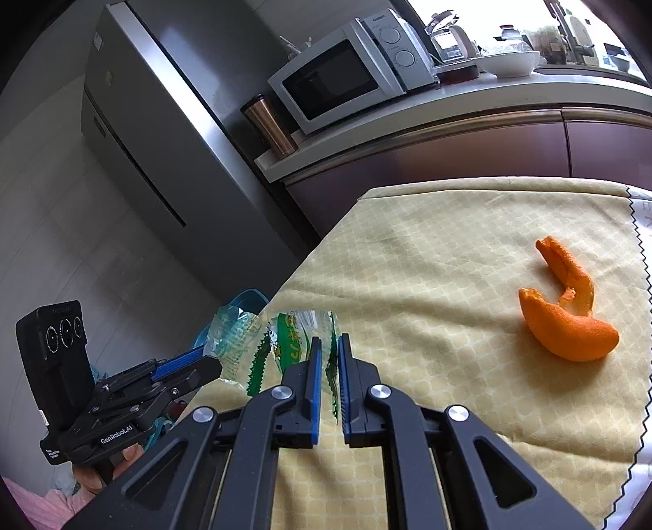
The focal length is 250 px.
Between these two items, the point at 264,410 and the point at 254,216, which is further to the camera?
the point at 254,216

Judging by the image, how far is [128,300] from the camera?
1102 mm

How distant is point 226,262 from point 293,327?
3.273 ft

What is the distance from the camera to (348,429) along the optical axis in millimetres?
64

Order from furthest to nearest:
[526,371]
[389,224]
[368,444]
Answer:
[389,224]
[526,371]
[368,444]

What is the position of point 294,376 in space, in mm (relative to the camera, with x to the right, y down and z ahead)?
(-12, 42, 89)

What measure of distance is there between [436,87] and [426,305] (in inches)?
24.20

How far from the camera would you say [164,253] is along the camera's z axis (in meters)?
1.28

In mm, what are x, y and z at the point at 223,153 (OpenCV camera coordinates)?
(-282, -315, 615)

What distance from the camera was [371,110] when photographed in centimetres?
58.1

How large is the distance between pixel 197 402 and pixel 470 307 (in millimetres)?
300

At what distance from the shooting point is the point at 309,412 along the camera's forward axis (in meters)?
0.07

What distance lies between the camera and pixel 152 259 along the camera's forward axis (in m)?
1.23

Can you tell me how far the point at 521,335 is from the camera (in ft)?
0.40

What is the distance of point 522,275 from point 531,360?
7.0 centimetres

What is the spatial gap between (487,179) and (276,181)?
616 mm

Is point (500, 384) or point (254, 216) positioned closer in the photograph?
point (500, 384)

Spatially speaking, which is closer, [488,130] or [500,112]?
[500,112]

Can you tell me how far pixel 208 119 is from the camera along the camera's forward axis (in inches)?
22.50

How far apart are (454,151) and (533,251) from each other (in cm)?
35.3

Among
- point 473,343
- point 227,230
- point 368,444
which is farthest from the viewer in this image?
point 227,230

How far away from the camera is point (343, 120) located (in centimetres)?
67.3

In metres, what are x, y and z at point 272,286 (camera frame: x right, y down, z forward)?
(-0.219, 0.086, 1.014)
